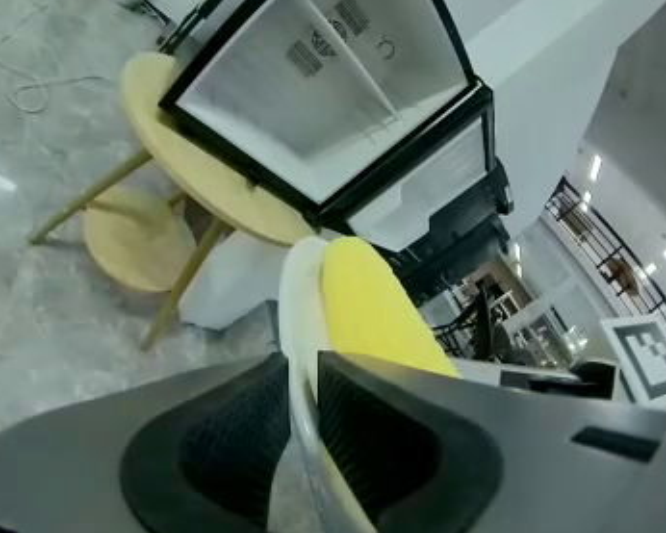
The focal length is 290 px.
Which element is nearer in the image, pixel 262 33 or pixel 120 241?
pixel 262 33

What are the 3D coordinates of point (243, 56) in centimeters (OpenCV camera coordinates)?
(-18.6, -44.7, 50.0)

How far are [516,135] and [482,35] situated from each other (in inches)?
14.03

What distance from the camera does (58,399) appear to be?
56.4 cm

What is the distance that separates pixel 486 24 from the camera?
2.200ft

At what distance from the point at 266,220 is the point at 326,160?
0.844 ft

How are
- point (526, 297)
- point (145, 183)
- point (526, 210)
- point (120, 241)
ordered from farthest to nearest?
point (526, 297), point (526, 210), point (145, 183), point (120, 241)

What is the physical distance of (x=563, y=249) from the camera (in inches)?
206.77

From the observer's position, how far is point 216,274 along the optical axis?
1023mm

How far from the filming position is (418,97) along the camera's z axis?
0.560 meters

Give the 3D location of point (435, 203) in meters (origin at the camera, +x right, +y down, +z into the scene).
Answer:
(0.313, -0.184, 0.846)

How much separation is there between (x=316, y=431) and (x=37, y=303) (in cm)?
98.2

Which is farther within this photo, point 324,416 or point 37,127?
point 37,127

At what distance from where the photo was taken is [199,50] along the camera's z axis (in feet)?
1.037

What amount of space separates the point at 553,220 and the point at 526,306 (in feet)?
6.116

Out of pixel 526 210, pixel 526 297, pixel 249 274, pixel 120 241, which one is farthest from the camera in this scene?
pixel 526 297

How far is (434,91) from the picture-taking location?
0.539m

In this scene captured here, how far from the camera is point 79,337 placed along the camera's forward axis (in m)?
0.692

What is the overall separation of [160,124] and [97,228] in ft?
1.481

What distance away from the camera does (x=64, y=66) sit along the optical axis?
94.5 centimetres

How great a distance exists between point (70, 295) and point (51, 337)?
6.12 inches

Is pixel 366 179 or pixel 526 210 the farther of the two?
pixel 526 210

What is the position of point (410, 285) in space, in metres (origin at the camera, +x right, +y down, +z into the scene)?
(0.526, 0.136, 1.976)
